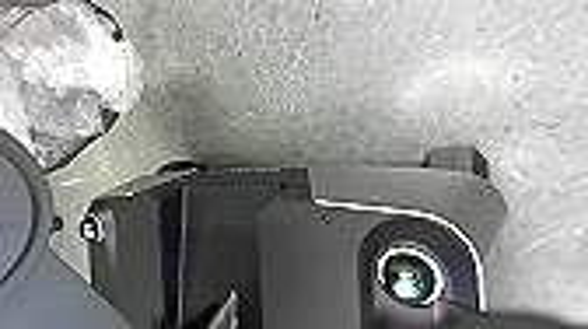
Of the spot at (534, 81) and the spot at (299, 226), the spot at (299, 226) is higher.
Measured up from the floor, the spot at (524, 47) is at 0.000 meters.
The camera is 0.541 meters above the floor.
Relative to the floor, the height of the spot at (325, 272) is 0.270 meters.
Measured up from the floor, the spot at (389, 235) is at 0.270 meters.
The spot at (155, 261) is 0.271 meters above the floor.
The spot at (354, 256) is 0.268 meters above the floor.
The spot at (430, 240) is 0.271 meters above the floor.
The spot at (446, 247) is 0.271 meters above the floor.
